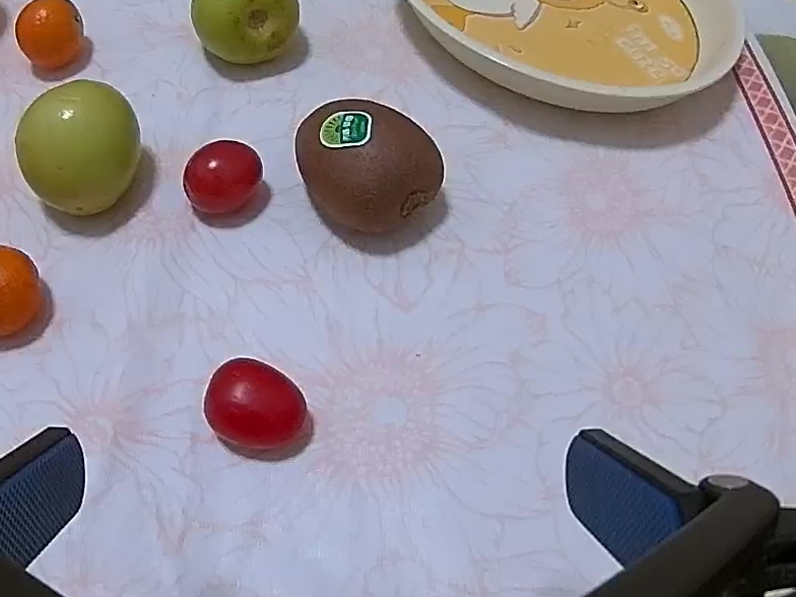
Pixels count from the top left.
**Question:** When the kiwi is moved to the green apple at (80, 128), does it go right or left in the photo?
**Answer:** left

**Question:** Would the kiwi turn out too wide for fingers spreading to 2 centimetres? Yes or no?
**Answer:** yes

